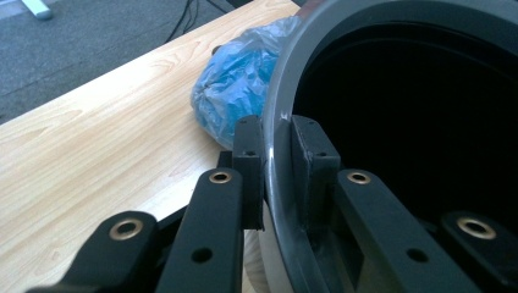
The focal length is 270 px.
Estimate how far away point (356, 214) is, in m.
0.064
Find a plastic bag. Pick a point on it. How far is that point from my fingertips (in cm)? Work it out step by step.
Where the fingertips would meet: at (270, 135), depth ≈ 10.8 cm
Plastic bag: at (231, 87), depth ≈ 32.6 cm
Forward = object depth - fingertip depth = 32.6 - 10.8 = 21.8 cm
Right of the fingertips ≈ -3.8 cm
Down from the fingertips ≈ -6.8 cm
Total distance = √(forward² + right² + down²) = √(21.8² + (-3.8)² + (-6.8)²) = 23.1 cm
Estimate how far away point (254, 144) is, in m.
0.089
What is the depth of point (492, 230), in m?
0.061
